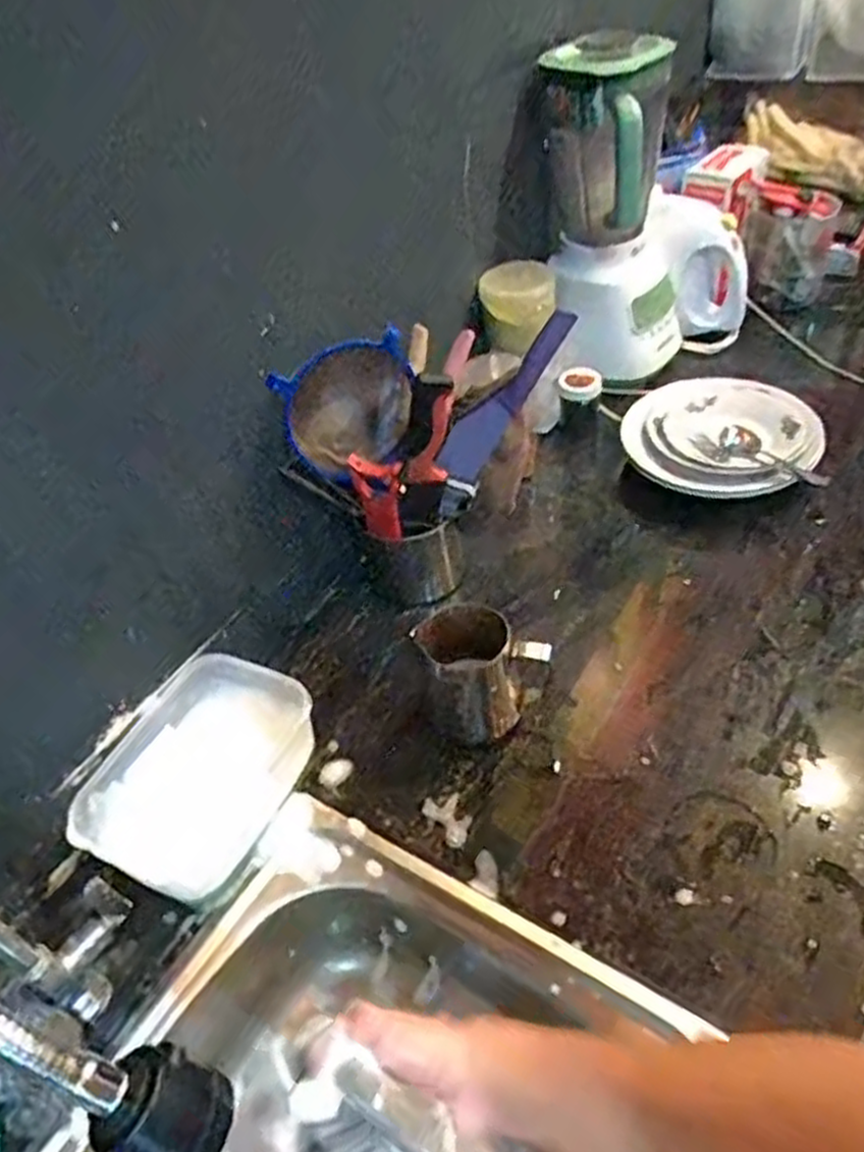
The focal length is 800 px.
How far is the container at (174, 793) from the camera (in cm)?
70.2
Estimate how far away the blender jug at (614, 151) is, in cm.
95.7
